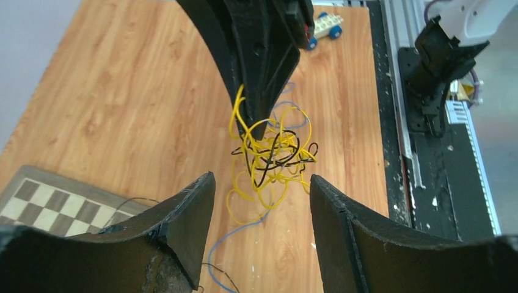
| TCP approach distance the chequered wooden chessboard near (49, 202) | 116 millimeters |
| the chequered wooden chessboard lateral side vs the fingertips | left |
